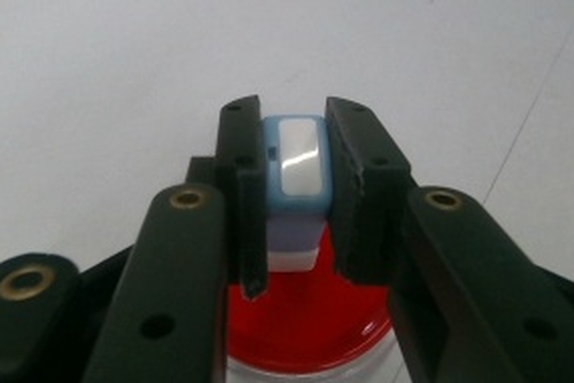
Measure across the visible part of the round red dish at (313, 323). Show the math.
True span: about 2.9 cm
Edge pixels: (279, 272), (333, 367)
Span in pixels = sqrt((333 - 279)^2 + (367 - 272)^2) = 109 px
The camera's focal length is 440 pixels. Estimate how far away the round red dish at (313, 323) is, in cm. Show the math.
Distance from the camera = focal length * true span / span in pixels = 440 * 2.9 / 109 = 11.7 cm
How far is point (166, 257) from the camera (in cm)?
6.5
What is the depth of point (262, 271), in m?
0.094
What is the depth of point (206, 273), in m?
0.062
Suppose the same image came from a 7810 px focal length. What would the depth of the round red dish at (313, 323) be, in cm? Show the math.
Distance from the camera = focal length * true span / span in pixels = 7810 * 2.9 / 109 = 207.8 cm
